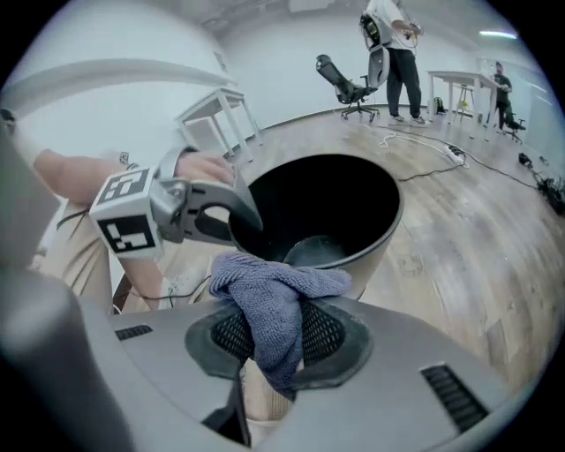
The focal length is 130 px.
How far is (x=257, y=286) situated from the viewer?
71 mm

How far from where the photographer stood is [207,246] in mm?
552

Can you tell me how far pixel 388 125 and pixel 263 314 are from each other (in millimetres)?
1932

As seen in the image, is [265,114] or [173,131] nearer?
[173,131]

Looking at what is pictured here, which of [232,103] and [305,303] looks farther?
[232,103]

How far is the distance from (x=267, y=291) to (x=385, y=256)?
360 mm

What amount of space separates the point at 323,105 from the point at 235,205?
12.791 feet

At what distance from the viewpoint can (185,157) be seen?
0.430 ft

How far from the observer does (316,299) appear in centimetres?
7.7

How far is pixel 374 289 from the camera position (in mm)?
253

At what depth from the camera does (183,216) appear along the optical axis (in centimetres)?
14.0

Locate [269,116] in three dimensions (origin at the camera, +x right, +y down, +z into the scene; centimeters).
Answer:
(-27.5, -271.6, 281.0)

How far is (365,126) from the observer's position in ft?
3.778

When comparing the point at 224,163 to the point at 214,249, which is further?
the point at 214,249

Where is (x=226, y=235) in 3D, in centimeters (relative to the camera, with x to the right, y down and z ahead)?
(-8.3, 1.7, 19.5)

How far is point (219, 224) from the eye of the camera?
19.7cm

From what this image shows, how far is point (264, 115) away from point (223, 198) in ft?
12.496

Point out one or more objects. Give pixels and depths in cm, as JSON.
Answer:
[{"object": "crumpled blue-grey terry cloth", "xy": [281, 296], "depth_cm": 7.2}]
